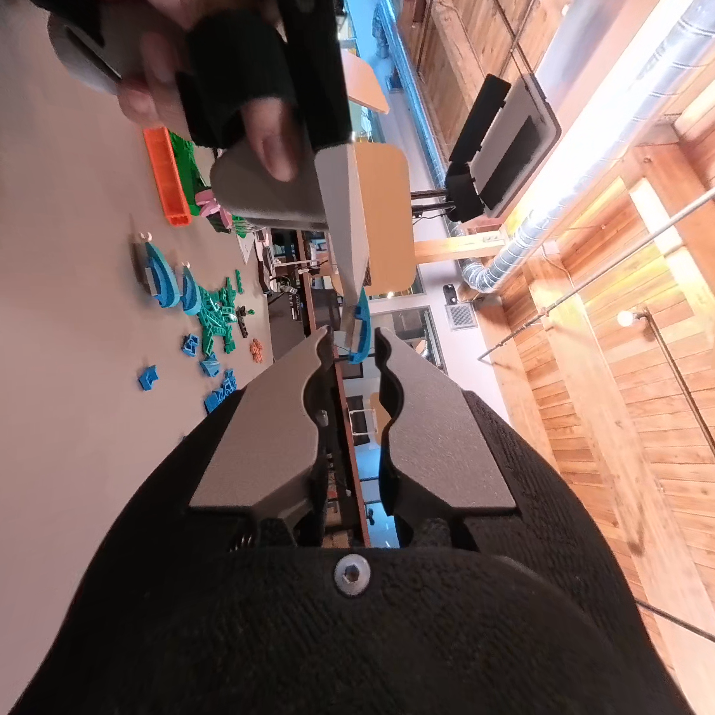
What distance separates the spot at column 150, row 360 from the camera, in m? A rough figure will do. ~0.19 metres
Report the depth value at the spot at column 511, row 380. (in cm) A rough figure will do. ~422 centimetres
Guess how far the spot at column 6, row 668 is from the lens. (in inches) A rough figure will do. ~3 inches
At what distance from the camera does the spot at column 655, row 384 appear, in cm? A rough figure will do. ~262 centimetres
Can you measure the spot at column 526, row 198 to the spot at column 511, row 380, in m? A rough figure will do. ~2.25 metres
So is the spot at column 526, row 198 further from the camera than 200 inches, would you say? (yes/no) No
